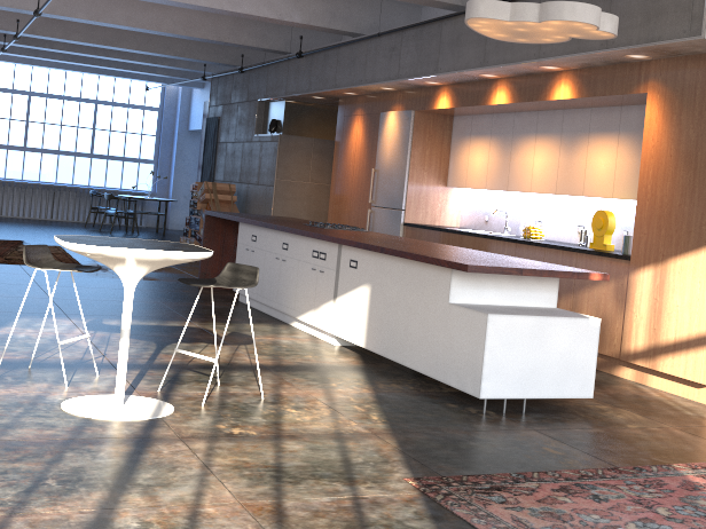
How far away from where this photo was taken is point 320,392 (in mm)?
6885

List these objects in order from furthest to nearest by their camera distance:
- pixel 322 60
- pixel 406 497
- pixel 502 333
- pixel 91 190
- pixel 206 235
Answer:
pixel 91 190 → pixel 322 60 → pixel 206 235 → pixel 502 333 → pixel 406 497

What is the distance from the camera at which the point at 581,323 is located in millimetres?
6811

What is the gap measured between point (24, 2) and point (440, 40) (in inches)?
266

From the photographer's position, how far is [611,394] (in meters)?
7.73

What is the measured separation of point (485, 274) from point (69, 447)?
3.18 metres

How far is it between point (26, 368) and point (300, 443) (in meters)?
2.34

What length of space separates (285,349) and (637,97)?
3785mm

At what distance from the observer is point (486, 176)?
1184 centimetres

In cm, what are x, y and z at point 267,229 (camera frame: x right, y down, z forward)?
(-89, -37, 1073)

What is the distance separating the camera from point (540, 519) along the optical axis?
446 centimetres

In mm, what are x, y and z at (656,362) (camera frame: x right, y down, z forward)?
(2451, 793, 8100)

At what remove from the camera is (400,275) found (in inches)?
305

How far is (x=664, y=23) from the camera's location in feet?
24.5

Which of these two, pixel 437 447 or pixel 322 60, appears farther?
pixel 322 60

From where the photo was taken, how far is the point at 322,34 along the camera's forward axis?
16.2 m

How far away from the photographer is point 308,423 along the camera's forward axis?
19.6 ft

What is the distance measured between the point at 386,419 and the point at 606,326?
10.6 feet

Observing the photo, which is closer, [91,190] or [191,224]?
[191,224]

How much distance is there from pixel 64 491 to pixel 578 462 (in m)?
2.71

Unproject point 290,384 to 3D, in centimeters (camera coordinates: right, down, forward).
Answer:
(-42, 82, 707)

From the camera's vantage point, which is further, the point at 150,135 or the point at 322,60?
the point at 150,135

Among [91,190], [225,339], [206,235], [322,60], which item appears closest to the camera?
[225,339]
